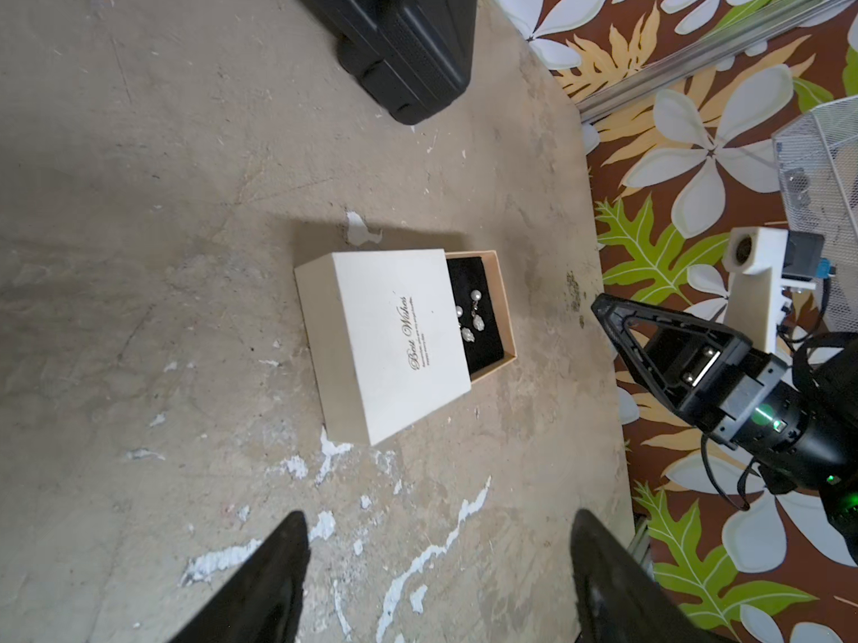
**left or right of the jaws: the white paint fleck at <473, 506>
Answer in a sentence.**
In the photo, the white paint fleck at <473, 506> is found to the right of the gripper.

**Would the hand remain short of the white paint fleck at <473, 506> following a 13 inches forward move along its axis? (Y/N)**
N

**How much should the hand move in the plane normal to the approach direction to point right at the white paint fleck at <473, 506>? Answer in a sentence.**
The in-plane displacement from the gripper axis to the white paint fleck at <473, 506> amounts to 0.9 inches to the right and 6.7 inches down.

